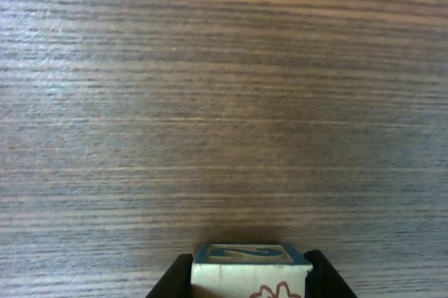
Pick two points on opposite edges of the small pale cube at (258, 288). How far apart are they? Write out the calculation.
Physical size ≈ 2.6 cm
Opposite edges: (193, 288), (304, 288)
Apparent size = 304 − 193 = 111 px
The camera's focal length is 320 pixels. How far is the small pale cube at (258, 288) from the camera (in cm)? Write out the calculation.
Distance from the camera = focal length × physical size / apparent size = 320 × 2.6 / 111 = 7.5 cm
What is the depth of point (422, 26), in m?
0.100
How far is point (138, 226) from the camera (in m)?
0.099
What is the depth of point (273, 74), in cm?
9.7
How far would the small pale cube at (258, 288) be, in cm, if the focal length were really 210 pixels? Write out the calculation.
Distance from the camera = focal length × physical size / apparent size = 210 × 2.6 / 111 = 4.9 cm
